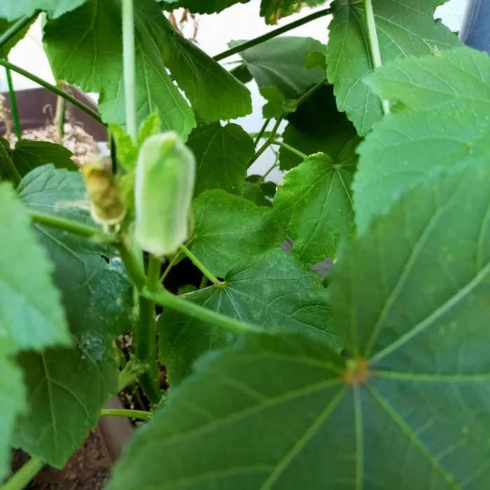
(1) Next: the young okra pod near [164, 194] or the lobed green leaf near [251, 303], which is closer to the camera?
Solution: The young okra pod
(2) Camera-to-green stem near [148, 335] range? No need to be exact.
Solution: 16 inches
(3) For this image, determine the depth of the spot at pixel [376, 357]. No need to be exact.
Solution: 13 inches
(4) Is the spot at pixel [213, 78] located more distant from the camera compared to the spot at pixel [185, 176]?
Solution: Yep
